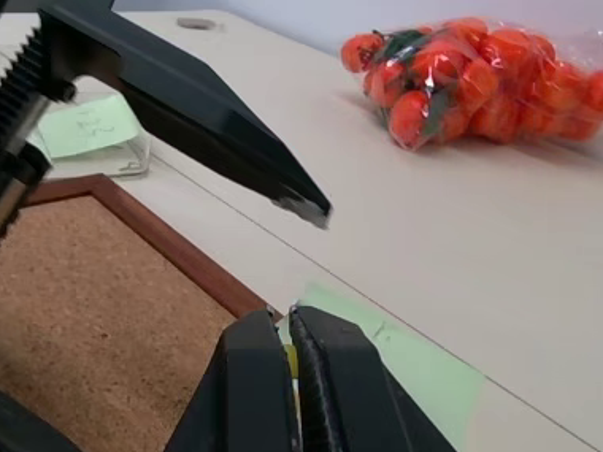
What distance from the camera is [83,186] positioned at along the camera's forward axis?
0.329 m

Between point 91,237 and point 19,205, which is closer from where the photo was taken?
point 19,205

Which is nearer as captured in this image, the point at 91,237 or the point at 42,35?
the point at 42,35

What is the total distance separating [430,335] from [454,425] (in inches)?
2.37

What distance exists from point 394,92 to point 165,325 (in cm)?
35.6

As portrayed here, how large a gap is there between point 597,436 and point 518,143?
38.8 centimetres

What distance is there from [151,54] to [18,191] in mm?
53

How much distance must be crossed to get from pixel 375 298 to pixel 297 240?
0.200 ft

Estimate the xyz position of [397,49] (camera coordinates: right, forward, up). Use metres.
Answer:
(0.078, 0.549, 0.146)

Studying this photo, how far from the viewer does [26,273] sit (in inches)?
9.93

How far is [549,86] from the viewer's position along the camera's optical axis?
54.1 centimetres

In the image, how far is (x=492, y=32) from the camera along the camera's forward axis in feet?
1.781

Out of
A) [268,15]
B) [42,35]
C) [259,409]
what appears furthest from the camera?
[268,15]

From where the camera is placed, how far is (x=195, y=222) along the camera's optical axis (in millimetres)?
352

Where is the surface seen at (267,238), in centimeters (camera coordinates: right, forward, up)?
(-2.0, 35.5, -0.8)

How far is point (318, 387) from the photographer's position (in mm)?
73

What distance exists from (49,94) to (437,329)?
221 mm

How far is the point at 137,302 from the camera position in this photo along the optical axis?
0.831ft

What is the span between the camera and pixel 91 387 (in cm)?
20.4

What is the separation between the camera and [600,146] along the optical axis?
0.617 meters

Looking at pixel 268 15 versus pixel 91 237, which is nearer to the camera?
pixel 91 237

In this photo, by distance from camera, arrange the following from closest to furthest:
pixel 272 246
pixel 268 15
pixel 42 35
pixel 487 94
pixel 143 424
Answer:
pixel 42 35 → pixel 143 424 → pixel 272 246 → pixel 487 94 → pixel 268 15

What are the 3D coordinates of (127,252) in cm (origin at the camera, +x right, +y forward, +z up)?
(-8.1, 28.5, -1.3)
